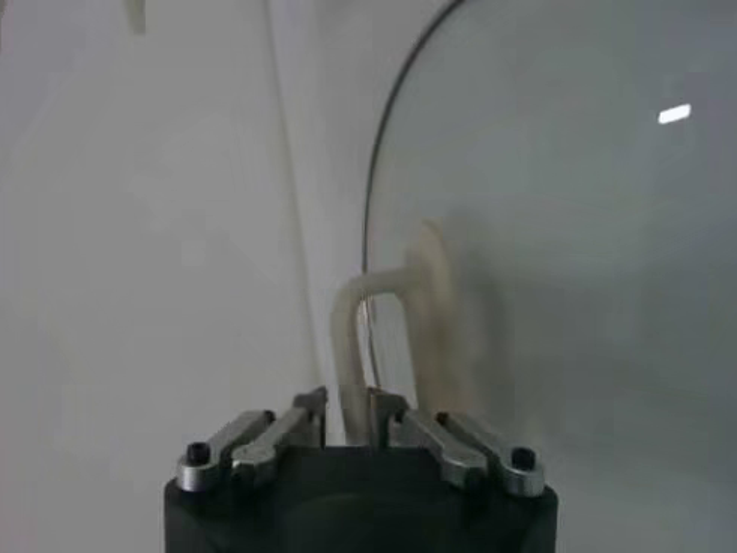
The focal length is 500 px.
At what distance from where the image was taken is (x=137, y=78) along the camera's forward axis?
473 millimetres

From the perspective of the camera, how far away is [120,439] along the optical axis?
48.1 cm

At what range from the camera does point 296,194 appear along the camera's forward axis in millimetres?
519

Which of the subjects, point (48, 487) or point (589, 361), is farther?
point (48, 487)

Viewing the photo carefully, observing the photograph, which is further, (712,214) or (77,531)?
(77,531)

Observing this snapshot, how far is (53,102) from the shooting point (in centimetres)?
45.1

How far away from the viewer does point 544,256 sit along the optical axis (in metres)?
0.203

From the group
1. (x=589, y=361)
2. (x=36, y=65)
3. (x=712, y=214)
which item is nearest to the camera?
(x=712, y=214)

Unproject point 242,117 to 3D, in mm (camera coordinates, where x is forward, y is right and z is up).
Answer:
(501, -130, 162)

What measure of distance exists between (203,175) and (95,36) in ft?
0.540

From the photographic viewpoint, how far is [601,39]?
164 mm

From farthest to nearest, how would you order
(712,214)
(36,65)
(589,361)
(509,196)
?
(36,65) > (509,196) > (589,361) > (712,214)

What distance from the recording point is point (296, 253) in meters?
0.524

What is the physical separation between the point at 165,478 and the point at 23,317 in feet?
0.707

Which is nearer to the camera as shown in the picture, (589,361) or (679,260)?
(679,260)

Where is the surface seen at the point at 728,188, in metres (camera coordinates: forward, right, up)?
(0.137, 0.094, 0.023)

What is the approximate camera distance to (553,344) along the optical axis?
20.5 cm

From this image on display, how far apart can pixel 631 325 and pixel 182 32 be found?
48.8 cm

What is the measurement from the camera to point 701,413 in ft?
0.501

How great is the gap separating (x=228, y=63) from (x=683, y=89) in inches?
17.74

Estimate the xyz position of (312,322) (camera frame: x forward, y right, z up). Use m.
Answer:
(0.527, -0.060, -0.049)

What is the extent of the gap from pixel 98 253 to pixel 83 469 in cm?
21.9

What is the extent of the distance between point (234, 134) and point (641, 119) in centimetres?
42.1
